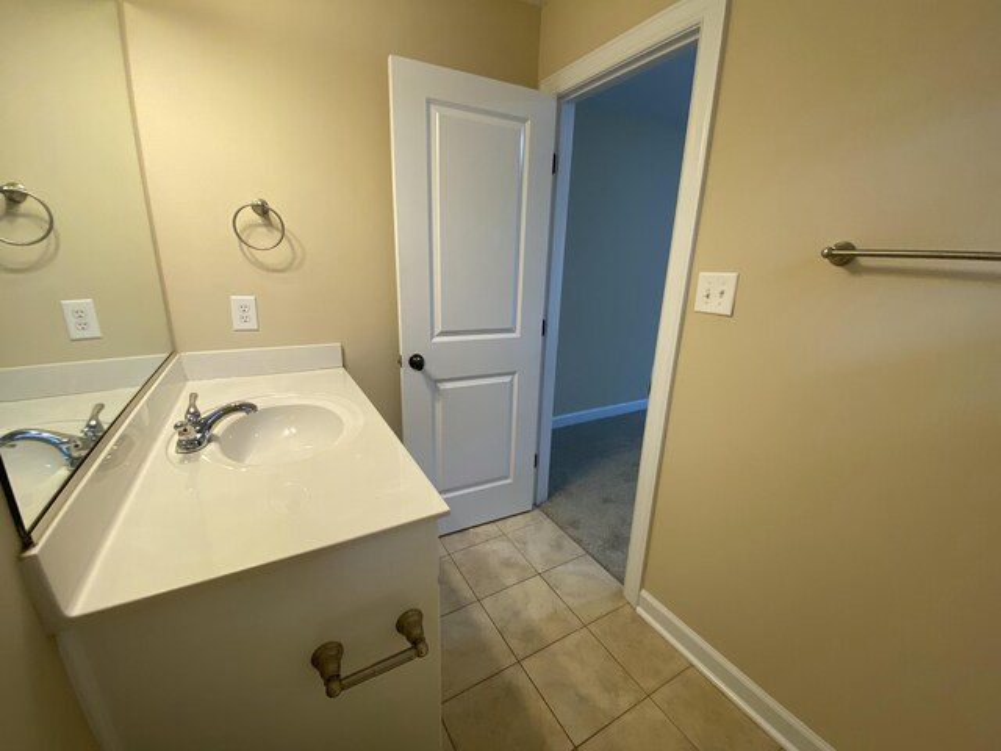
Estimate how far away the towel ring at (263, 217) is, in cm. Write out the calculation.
Endpoints: (231, 225), (285, 225)
Actual size: about 18.3 cm
Size in pixels = 285 - 231 = 54 px
Focal length: about 410 px
Distance from the camera = focal length * actual size / size in pixels = 410 * 18.3 / 54 = 138.9 cm
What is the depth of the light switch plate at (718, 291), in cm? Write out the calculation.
Endpoints: (715, 272), (715, 315)
Actual size: about 12.4 cm
Size in pixels = 315 - 272 = 43 px
Distance from the camera = focal length * actual size / size in pixels = 410 * 12.4 / 43 = 118.2 cm
